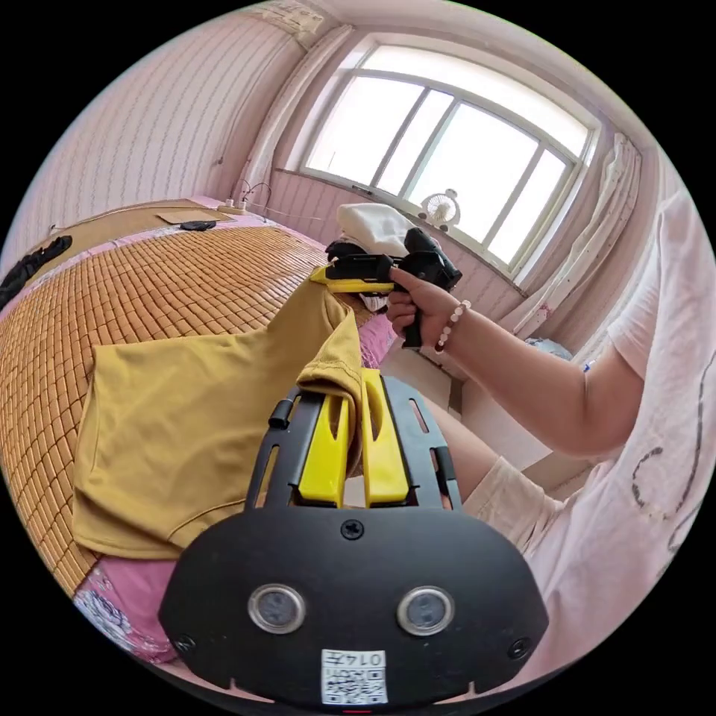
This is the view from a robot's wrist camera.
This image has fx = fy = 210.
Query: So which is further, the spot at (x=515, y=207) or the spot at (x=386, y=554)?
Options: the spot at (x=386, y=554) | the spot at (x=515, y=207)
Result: the spot at (x=515, y=207)
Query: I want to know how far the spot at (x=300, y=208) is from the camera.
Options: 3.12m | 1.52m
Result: 1.52m
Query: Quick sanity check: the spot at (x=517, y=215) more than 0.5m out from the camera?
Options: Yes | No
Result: Yes
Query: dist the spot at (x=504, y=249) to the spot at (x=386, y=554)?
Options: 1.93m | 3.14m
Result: 1.93m
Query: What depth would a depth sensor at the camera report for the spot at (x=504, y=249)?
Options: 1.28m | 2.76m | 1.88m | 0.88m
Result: 1.28m
